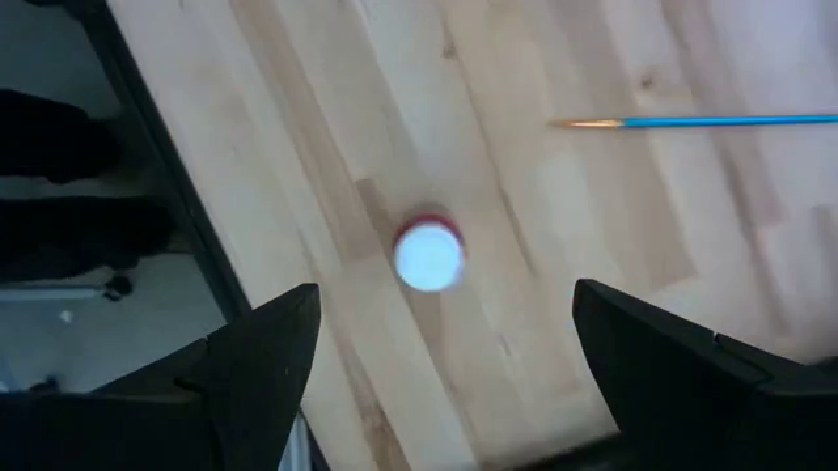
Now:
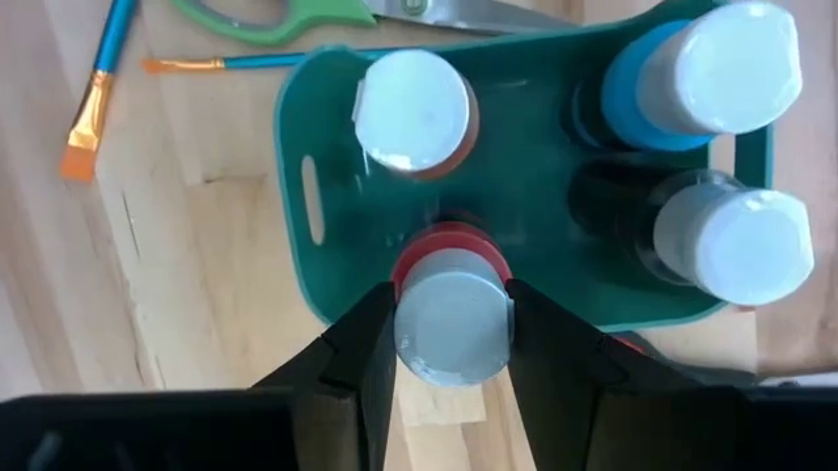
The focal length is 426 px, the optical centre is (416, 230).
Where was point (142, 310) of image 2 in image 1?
out of view
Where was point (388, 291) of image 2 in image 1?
on the gripper
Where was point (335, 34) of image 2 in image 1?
out of view
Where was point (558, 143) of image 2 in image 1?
out of view
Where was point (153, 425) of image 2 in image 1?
on the gripper
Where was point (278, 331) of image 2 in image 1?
out of view
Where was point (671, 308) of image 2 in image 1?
out of view
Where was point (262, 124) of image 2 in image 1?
out of view
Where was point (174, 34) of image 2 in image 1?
out of view
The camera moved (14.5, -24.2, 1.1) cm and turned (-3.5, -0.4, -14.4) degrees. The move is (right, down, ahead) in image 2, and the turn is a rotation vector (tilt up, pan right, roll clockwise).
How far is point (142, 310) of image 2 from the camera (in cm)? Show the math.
Same point in image 1: out of view, so can't triangulate
Depth by eye ≈ 22.5 cm
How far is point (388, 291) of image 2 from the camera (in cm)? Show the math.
Same point in image 1: it moves with the camera, so can't triangulate
Depth by eye ≈ 9.7 cm
